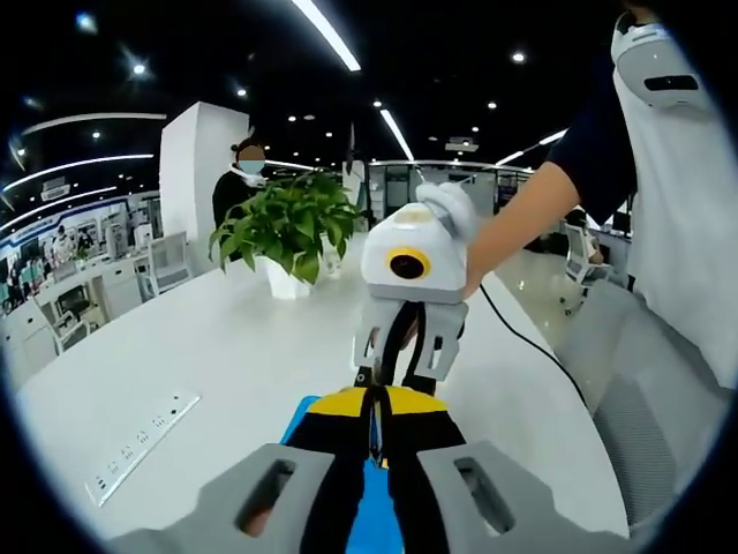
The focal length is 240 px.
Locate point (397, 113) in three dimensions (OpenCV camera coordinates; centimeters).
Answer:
(42.4, -298.1, 369.9)

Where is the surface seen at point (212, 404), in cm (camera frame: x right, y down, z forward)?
(-23.4, 18.4, 26.0)

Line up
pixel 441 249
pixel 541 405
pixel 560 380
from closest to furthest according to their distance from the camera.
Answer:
pixel 441 249 → pixel 541 405 → pixel 560 380

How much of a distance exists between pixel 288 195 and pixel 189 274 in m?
2.10

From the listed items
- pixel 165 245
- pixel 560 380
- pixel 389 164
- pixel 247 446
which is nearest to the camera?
pixel 247 446

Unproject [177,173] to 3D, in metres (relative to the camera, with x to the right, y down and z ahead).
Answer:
(-2.540, -1.339, 2.152)

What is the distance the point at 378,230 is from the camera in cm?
15.6

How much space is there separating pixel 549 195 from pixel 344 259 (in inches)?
35.01

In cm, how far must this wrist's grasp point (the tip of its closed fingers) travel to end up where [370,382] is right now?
4.7

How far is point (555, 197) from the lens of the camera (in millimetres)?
212

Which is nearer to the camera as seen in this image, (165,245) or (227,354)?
(227,354)

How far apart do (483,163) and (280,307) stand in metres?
6.20

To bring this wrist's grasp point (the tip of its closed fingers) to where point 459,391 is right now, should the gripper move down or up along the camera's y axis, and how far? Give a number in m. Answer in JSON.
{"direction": "down", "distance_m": 0.103}

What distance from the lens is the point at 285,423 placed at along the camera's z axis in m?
0.25

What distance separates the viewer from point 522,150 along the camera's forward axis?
4541 millimetres

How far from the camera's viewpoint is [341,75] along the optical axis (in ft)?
7.95

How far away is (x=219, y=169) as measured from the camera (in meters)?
2.49

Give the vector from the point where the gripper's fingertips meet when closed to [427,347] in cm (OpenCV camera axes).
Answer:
(3.4, -0.9, 4.9)

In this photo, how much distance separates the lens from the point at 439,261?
0.497ft

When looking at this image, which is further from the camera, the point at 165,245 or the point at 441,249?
the point at 165,245

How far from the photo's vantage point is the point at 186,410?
235mm

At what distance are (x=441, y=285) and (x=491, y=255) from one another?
107 millimetres

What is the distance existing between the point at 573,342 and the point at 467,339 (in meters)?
0.21

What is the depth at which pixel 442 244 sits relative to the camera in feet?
0.48

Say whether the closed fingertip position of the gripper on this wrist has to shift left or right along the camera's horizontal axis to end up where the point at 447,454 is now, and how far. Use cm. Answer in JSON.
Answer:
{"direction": "right", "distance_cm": 1.7}

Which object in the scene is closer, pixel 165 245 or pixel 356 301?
pixel 356 301

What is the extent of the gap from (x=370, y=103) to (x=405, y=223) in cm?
424.1
